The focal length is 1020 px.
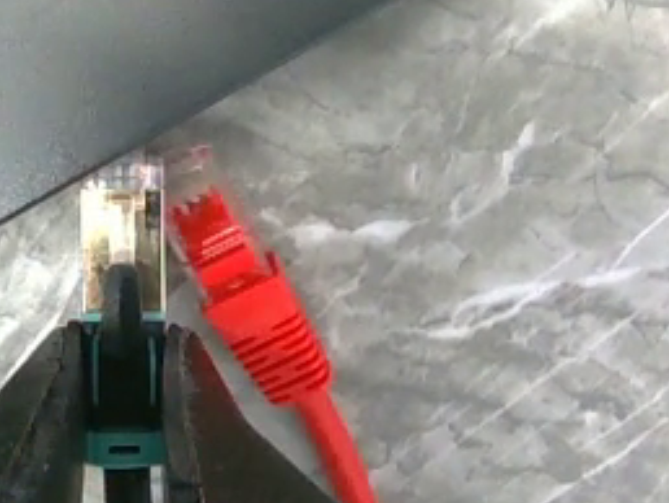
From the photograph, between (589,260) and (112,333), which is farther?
(589,260)

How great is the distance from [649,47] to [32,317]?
0.105m

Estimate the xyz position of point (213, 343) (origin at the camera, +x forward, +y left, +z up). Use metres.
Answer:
(0.166, 0.020, -0.015)

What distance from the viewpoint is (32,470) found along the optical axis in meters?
0.091

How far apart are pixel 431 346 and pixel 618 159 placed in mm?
41

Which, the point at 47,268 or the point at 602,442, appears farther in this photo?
the point at 602,442

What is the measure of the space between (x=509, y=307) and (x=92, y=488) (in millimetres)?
76

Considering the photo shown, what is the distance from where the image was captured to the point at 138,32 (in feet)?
0.413

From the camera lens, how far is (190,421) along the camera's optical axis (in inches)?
4.18

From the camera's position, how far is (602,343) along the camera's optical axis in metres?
0.177

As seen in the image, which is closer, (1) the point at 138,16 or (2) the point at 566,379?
(1) the point at 138,16

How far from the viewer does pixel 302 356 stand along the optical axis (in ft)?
0.533

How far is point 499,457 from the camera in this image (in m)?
0.180

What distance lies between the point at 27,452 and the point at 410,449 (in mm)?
93

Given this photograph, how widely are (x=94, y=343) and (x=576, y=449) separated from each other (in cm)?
8.7

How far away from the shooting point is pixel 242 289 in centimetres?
15.8

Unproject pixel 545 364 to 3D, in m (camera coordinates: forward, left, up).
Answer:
(0.176, -0.034, -0.018)

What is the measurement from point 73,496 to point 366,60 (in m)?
0.078

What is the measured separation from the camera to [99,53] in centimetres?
12.6

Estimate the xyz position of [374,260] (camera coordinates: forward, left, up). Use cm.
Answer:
(16.7, -0.6, -0.1)

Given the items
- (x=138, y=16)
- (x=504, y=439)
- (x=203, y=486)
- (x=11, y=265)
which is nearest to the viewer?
(x=203, y=486)

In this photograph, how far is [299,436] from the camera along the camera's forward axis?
0.173 meters

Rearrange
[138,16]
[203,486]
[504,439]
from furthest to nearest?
[504,439], [138,16], [203,486]
